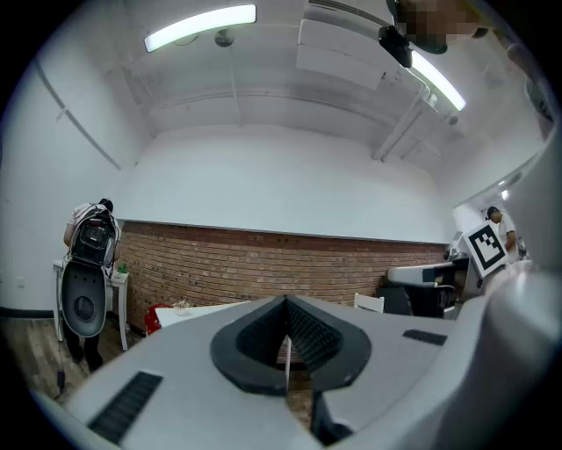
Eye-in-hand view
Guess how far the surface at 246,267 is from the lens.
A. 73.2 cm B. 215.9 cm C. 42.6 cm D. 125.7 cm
D. 125.7 cm
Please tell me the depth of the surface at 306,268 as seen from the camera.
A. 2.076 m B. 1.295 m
B. 1.295 m
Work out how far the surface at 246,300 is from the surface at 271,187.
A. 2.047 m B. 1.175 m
B. 1.175 m
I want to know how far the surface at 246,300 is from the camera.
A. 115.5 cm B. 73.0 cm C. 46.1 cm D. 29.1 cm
A. 115.5 cm
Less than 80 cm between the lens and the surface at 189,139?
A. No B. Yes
A. No
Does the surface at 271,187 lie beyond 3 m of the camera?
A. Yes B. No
B. No
